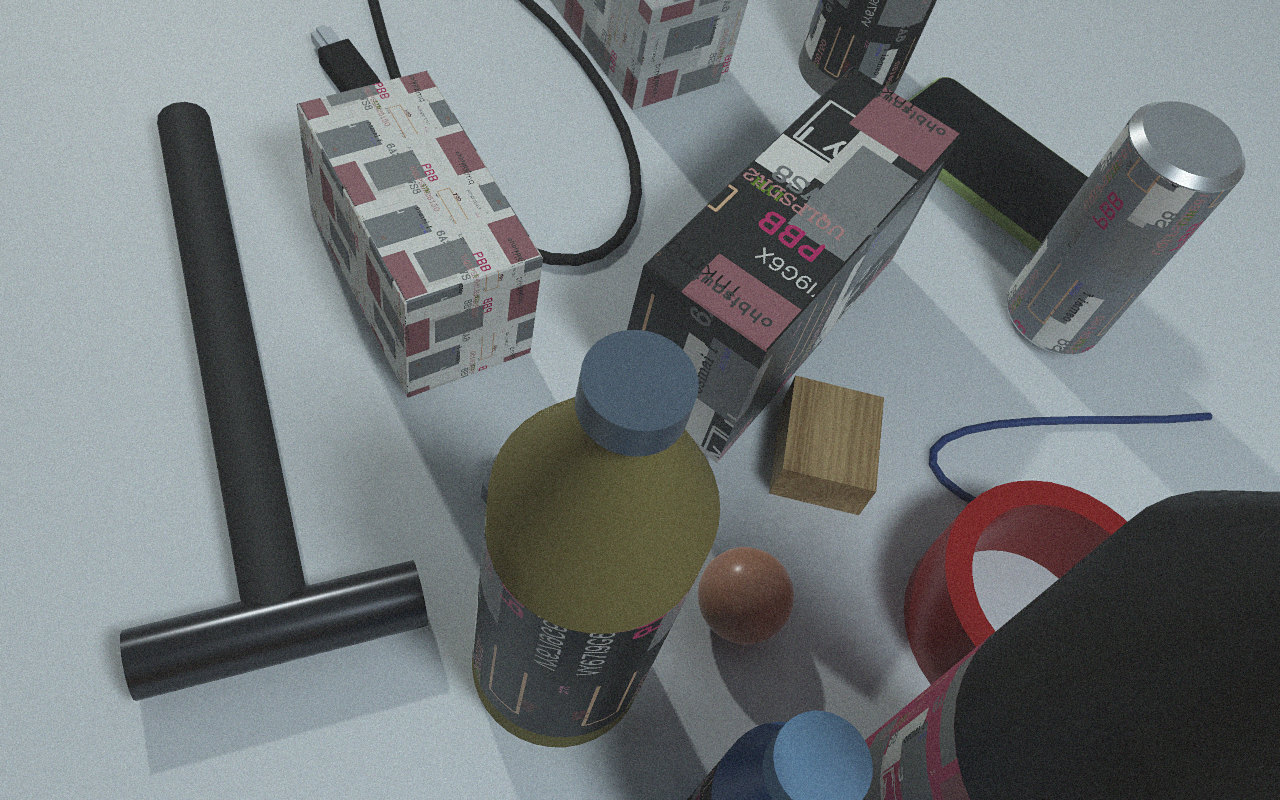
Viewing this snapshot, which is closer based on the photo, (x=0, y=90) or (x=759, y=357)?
(x=759, y=357)

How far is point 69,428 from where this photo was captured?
1.594 feet

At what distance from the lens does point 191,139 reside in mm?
546

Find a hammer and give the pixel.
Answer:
(246, 473)

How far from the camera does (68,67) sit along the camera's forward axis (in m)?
0.590

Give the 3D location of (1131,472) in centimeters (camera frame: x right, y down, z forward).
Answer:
(24.3, 3.6, 56.1)

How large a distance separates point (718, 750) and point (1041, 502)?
17.3 centimetres

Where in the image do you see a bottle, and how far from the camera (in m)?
(592, 543), 0.310 m

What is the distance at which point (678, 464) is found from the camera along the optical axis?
30.8 cm

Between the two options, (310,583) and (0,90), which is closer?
(310,583)

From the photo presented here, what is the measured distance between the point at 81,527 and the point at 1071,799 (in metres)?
0.387

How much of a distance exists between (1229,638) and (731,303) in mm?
261

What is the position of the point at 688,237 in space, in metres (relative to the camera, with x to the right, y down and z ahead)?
(0.020, -0.067, 0.472)

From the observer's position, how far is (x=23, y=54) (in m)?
0.590

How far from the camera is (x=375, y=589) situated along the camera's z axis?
1.452 feet

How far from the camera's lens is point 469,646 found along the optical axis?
46.4cm

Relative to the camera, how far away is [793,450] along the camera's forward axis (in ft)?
1.668

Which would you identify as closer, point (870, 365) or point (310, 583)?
point (310, 583)

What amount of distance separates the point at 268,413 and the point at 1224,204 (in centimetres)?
55.3
